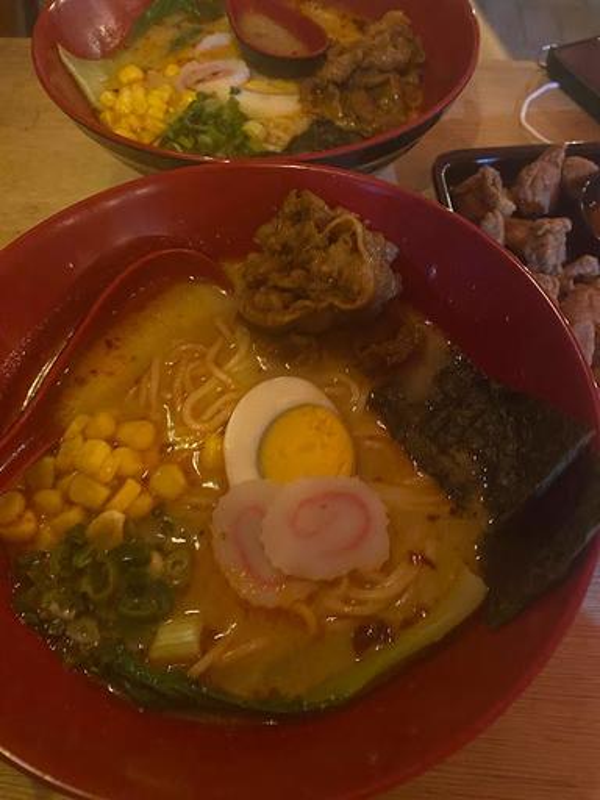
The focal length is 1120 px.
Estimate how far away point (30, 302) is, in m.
0.404
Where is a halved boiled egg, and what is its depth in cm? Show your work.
Position in the image: (286, 435)
Endpoints: (225, 435), (349, 435)
Size in pixels = 349 - 225 = 124 px
True size ≈ 4.5 cm
Depth = focal length · true size / size in pixels = 1120 · 4.5 / 124 = 40.6 cm
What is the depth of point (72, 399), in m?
0.414
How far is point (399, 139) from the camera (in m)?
0.466
